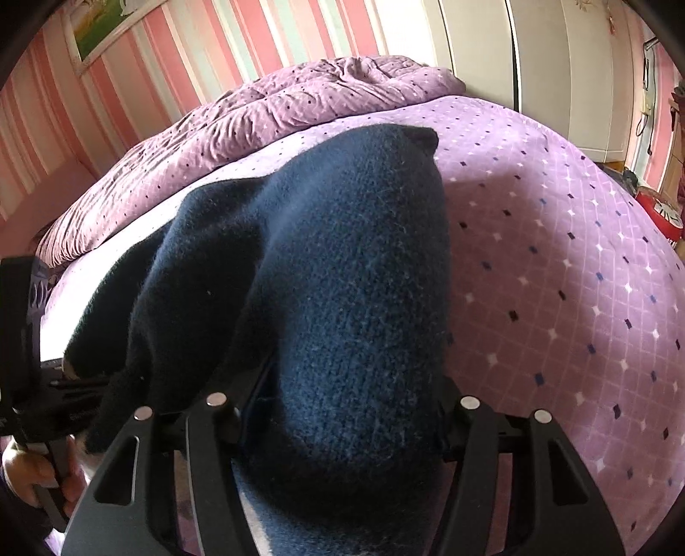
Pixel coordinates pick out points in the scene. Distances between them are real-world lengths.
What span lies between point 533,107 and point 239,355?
53.50 inches

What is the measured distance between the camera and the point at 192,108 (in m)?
1.147

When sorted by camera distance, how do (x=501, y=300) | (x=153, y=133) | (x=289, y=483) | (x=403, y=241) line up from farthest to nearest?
(x=153, y=133) → (x=501, y=300) → (x=403, y=241) → (x=289, y=483)

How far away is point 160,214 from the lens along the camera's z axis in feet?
1.684

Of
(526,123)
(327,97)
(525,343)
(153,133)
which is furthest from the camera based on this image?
(153,133)

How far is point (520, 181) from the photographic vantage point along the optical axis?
0.773 ft

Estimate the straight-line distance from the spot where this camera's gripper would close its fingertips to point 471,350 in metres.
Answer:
0.085

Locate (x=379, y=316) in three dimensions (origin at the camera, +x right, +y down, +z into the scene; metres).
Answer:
(0.012, 0.012, 0.090)

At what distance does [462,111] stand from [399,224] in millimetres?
538

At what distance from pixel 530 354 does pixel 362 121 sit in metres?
0.543

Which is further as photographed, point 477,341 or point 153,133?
point 153,133

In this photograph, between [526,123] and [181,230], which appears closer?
[181,230]

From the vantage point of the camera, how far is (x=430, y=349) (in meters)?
0.088

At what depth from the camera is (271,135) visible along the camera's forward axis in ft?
1.886

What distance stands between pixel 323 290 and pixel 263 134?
0.629 meters

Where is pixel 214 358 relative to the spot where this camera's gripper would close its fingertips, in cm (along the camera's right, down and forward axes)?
(-7.7, 0.9, 1.0)

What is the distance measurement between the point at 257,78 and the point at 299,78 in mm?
793

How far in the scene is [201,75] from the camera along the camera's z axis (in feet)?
3.290

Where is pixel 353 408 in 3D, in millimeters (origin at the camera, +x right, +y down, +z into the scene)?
(3, 40, 76)

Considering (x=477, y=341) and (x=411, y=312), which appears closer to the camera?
(x=411, y=312)

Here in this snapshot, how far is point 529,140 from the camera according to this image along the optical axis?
282 mm

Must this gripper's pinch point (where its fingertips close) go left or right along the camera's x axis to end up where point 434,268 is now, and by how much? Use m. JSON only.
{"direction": "right", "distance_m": 0.036}

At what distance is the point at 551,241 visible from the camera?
0.587 ft

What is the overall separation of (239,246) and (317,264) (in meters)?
0.094

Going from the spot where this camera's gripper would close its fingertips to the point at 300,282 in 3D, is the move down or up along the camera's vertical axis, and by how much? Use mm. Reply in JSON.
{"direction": "up", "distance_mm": 36}

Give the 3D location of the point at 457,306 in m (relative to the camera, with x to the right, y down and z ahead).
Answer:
(0.081, 0.017, 0.175)

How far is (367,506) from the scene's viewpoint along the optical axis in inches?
2.45
